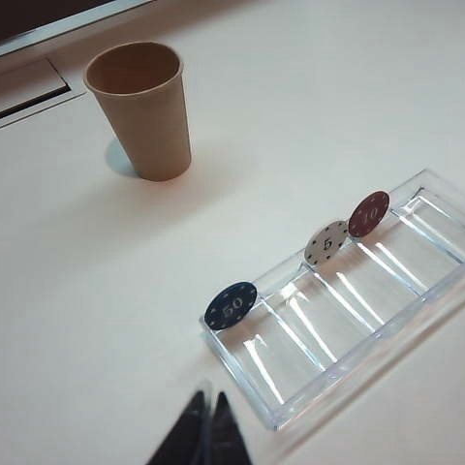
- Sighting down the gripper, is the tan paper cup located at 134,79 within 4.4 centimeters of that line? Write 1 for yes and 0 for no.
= 0
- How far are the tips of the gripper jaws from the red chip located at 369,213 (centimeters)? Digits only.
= 24.3
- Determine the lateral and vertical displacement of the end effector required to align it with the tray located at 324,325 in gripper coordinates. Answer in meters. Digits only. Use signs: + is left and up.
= -0.055, -0.113
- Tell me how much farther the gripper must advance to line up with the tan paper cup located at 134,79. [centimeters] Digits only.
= 31.4
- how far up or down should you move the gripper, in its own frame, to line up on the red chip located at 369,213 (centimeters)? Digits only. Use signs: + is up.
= -6.0
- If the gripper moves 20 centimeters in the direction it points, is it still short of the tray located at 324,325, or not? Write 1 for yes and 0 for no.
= 0
